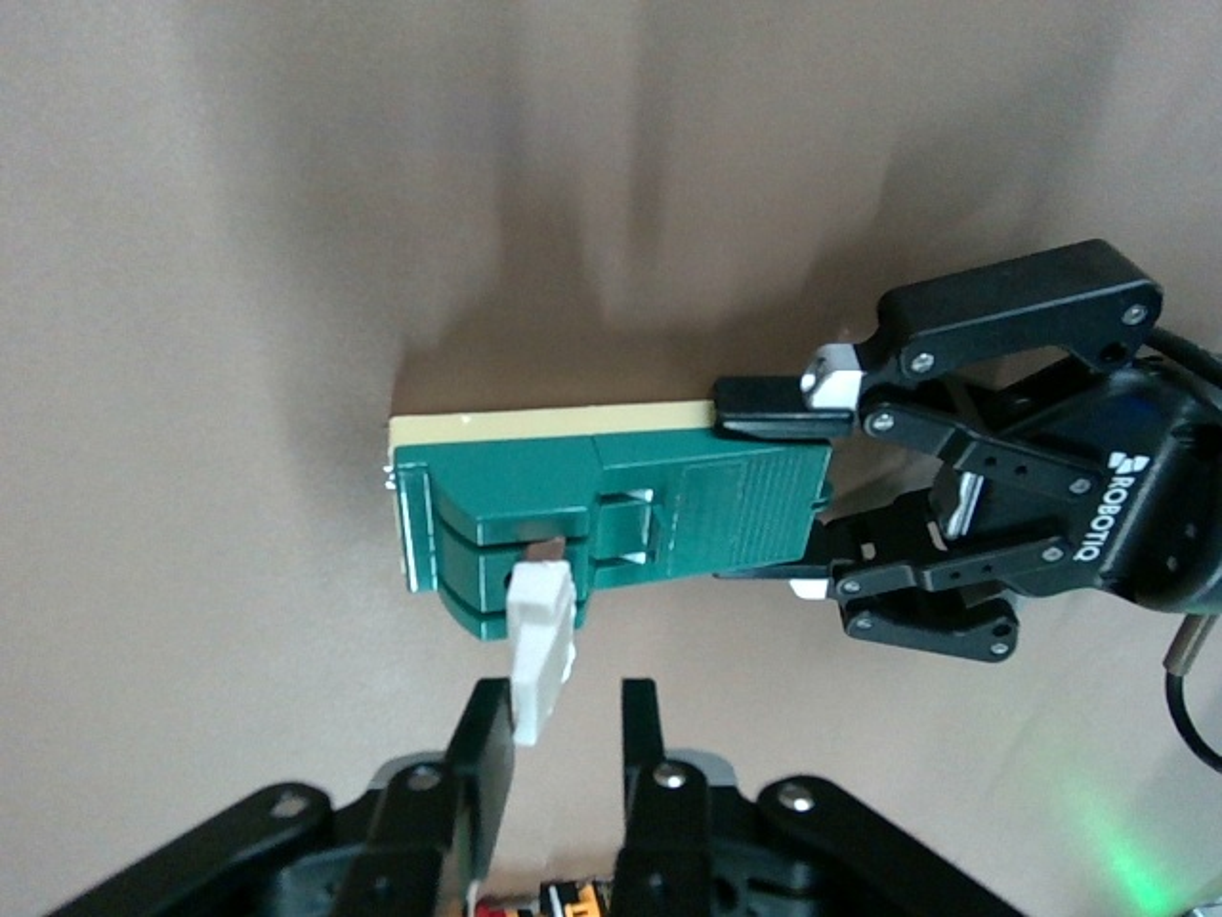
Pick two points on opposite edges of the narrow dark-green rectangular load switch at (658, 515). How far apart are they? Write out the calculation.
True size ≈ 11.9 cm
Edges: (400, 530), (823, 507)
Apparent size = √((823 - 400)² + (530 - 507)²) = 424 px
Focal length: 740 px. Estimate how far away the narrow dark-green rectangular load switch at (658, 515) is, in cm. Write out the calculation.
Distance = focal length · true size / apparent size = 740 · 11.9 / 424 = 20.8 cm
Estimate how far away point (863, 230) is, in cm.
19.9
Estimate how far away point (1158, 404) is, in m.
0.18
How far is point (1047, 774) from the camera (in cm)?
40.3
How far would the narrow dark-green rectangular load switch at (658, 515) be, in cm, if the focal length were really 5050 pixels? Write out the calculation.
Distance = focal length · true size / apparent size = 5050 · 11.9 / 424 = 141.7 cm
